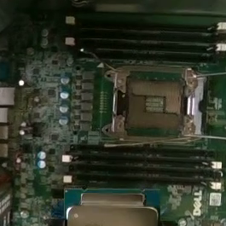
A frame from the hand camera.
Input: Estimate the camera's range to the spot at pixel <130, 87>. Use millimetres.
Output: ~348 mm
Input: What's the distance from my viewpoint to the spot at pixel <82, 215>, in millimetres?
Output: ~137 mm
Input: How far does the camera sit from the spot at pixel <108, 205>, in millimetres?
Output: ~139 mm
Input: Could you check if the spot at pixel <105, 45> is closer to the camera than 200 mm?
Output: No
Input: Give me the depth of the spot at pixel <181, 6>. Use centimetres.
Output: ~34 cm
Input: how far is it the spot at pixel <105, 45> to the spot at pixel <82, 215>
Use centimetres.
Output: ~24 cm
